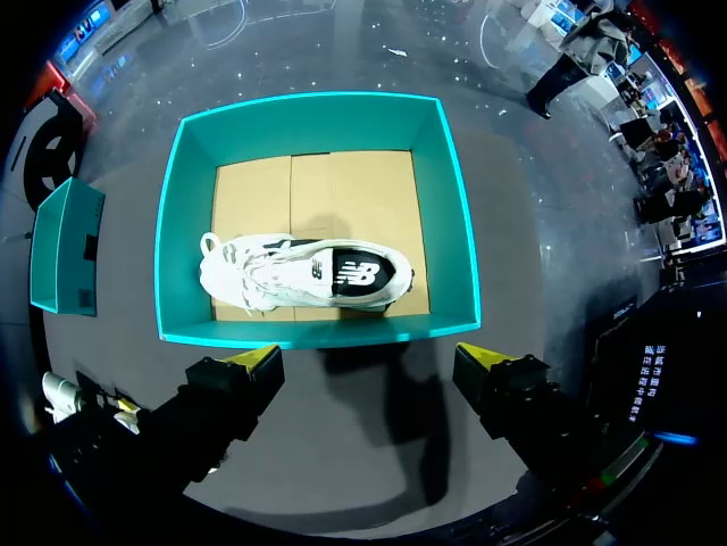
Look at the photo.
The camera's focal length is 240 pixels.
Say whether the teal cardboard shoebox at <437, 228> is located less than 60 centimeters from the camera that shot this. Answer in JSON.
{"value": true}
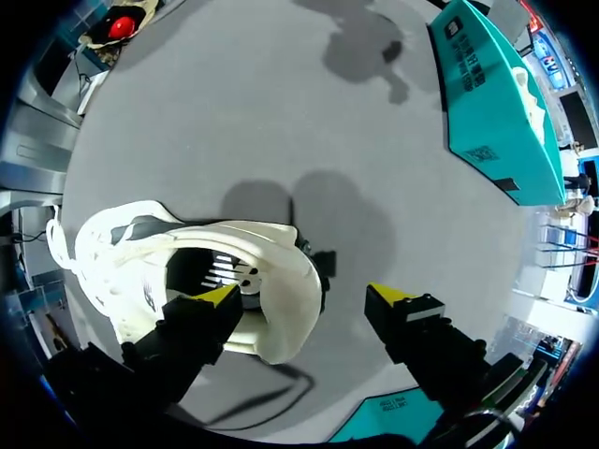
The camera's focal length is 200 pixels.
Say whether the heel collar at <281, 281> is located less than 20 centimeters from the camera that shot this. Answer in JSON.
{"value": true}
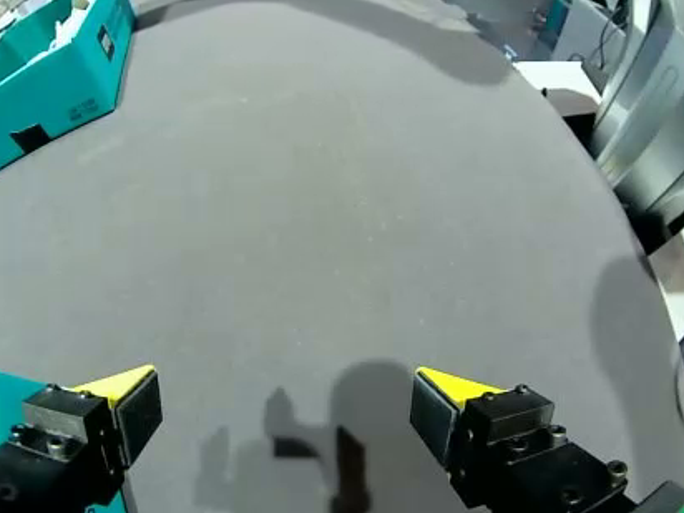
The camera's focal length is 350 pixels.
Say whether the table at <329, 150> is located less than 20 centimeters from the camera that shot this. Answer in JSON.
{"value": false}
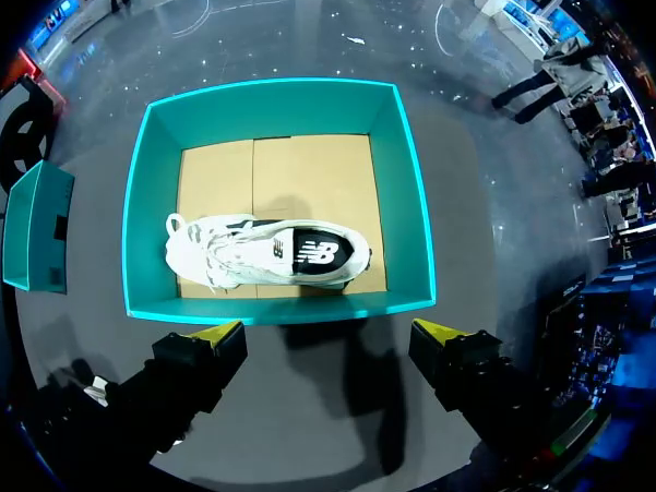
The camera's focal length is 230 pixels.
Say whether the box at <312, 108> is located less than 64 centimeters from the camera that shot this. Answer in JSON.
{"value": true}
